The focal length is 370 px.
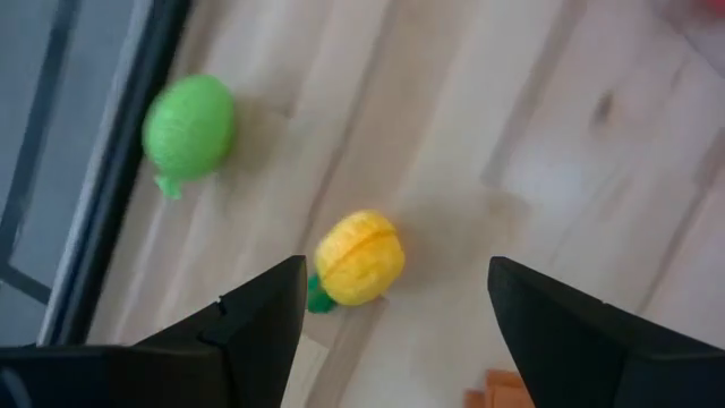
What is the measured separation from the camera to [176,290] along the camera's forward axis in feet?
0.920

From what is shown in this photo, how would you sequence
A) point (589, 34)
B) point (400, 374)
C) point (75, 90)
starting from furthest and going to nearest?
point (75, 90)
point (400, 374)
point (589, 34)

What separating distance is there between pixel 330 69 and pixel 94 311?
0.883ft

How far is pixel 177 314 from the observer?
0.283 m

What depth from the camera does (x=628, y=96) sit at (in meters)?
0.214

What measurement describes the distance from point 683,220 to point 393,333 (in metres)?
0.191

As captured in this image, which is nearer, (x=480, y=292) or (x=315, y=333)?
(x=480, y=292)

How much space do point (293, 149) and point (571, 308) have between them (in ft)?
0.691

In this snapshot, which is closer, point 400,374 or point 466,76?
point 466,76

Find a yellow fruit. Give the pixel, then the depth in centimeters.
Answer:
[358,258], 20.5 centimeters

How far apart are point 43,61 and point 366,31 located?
64.84 inches

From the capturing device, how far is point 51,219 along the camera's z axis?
1367 mm

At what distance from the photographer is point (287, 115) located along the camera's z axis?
9.90 inches

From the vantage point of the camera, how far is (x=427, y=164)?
0.781ft

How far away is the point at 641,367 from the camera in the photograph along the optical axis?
0.180 feet

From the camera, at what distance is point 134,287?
11.31 inches

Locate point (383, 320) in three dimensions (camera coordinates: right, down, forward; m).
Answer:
(0.012, 0.078, 0.253)

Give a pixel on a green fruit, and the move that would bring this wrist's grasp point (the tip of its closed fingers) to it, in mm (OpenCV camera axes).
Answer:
(189, 130), offset (-115, -64, 107)

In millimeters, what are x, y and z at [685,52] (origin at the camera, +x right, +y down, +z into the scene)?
(183, -88, 207)
